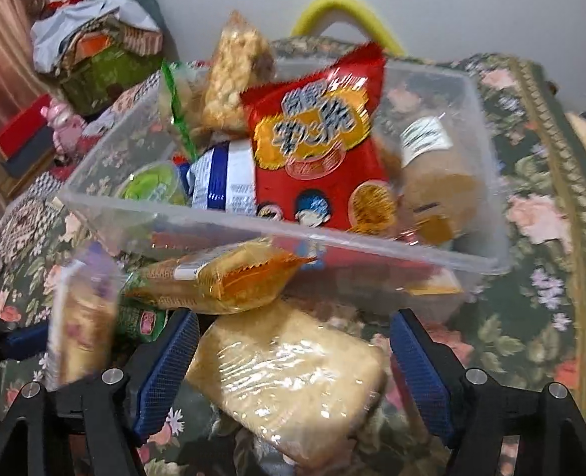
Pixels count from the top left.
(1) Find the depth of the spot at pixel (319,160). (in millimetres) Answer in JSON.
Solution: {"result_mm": 137}
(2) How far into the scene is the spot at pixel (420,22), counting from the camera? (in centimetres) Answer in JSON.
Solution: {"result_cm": 93.4}
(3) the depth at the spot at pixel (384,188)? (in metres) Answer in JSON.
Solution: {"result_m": 0.121}
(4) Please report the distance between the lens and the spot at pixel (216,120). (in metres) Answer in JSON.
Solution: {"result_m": 0.183}
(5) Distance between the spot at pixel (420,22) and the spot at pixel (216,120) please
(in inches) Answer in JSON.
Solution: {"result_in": 48.0}
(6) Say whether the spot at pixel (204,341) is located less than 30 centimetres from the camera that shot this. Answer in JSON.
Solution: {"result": true}
